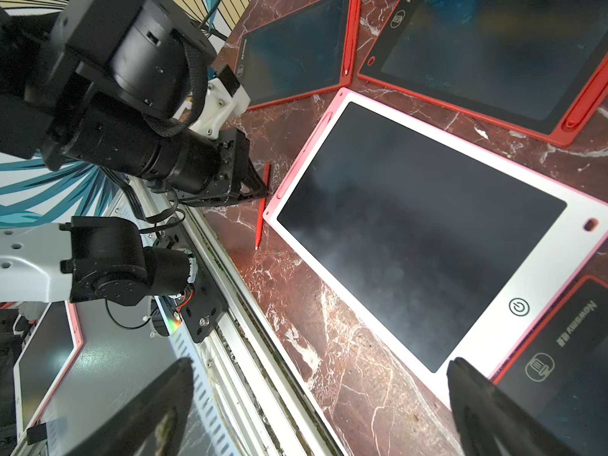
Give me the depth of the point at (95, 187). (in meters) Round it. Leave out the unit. 0.56
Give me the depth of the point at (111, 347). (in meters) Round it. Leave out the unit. 0.48
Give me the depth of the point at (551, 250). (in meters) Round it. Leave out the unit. 0.19
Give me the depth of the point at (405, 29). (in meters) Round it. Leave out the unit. 0.29
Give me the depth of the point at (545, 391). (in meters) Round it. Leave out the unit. 0.18
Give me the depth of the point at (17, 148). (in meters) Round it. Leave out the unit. 0.16
